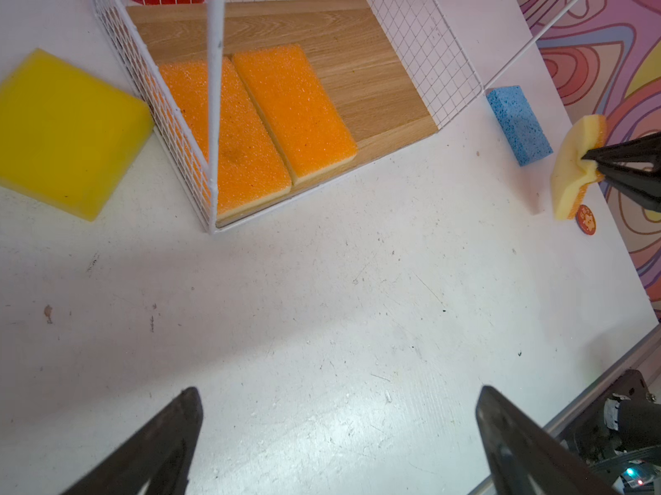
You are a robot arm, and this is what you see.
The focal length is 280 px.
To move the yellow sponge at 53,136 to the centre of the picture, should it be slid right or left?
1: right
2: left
1

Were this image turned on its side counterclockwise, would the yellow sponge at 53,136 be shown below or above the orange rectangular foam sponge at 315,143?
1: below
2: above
1

